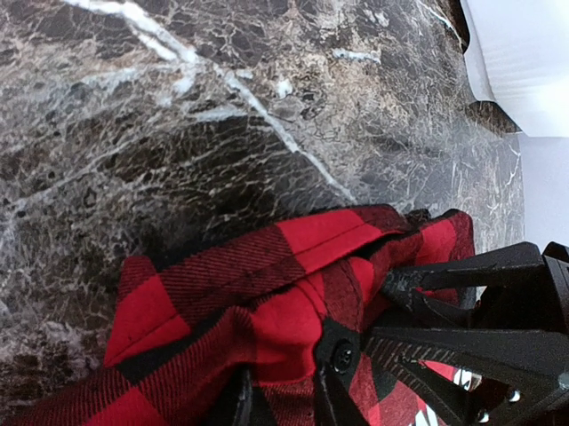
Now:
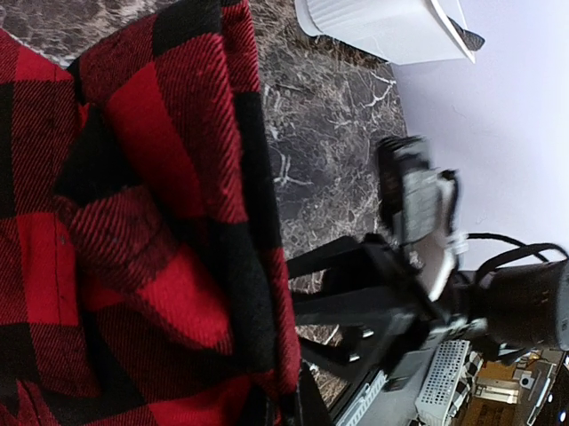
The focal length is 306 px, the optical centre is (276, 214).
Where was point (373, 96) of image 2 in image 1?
[510, 172]
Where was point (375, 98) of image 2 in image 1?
[511, 174]
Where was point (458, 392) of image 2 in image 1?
out of view
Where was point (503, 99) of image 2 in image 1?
out of view
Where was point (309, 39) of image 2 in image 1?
[477, 104]
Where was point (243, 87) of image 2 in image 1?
moved
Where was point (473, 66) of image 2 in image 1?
out of view
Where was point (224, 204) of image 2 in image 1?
moved
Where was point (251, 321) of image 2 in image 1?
moved
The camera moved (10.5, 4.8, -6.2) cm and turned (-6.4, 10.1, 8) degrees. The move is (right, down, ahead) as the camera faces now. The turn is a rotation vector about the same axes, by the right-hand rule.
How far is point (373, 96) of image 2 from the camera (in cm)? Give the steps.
Match in image 1: (510, 172)
Lens distortion: too large to triangulate
Depth ≈ 46.4 cm
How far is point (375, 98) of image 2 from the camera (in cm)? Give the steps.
Match in image 1: (511, 174)
Lens distortion: too large to triangulate
Depth ≈ 47.0 cm
